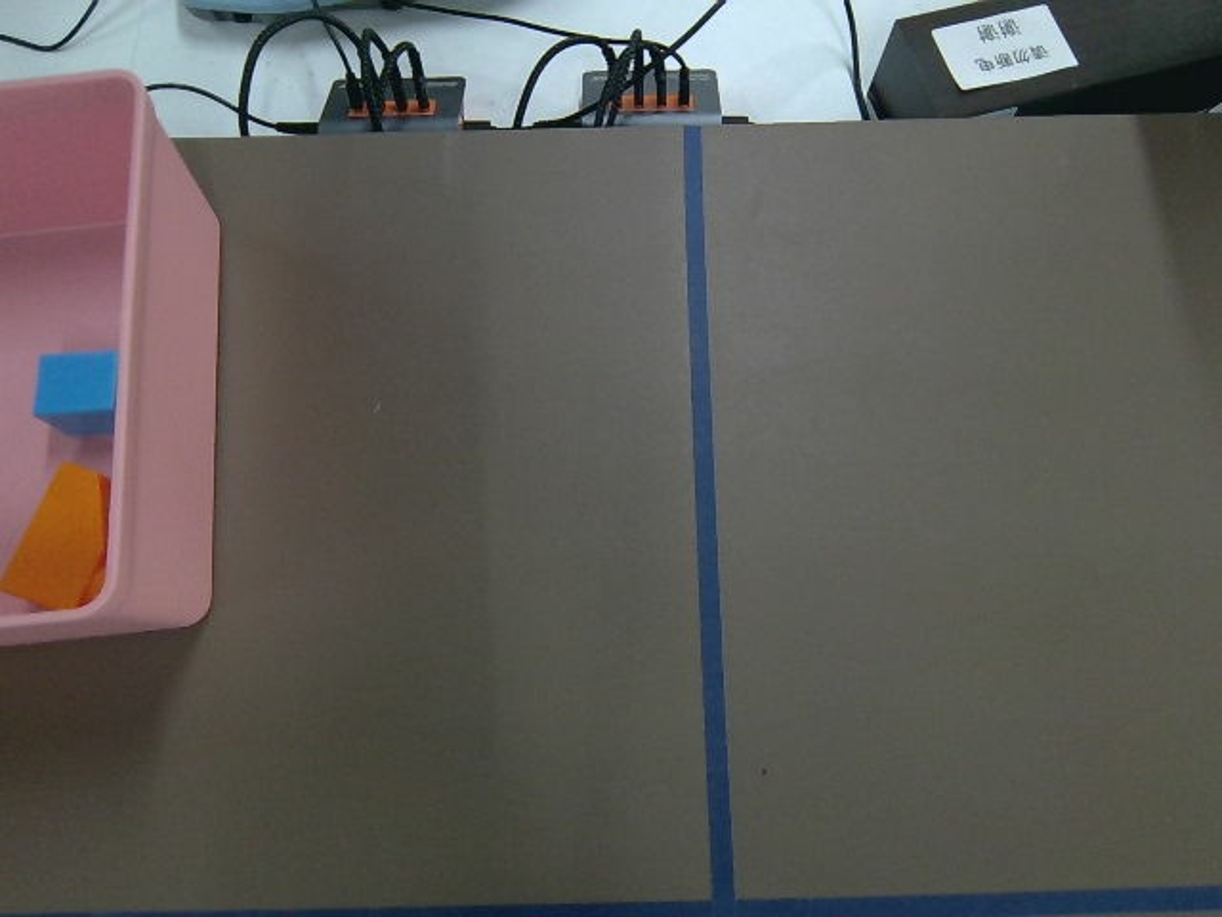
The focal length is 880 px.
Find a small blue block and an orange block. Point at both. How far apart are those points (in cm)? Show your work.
Small blue block: at (79, 383), depth ≈ 41.5 cm
Orange block: at (58, 568), depth ≈ 39.1 cm
Offset across the image ≈ 8.4 cm
Depth offset = 41.5 - 39.1 = 2.4 cm
Straight-line distance = sqrt(offset across the image^2 + depth offset^2) = sqrt(8.4^2 + 2.4^2) = 8.7 cm
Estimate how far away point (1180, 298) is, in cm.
46.5
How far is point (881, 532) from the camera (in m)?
0.429
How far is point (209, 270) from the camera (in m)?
0.449
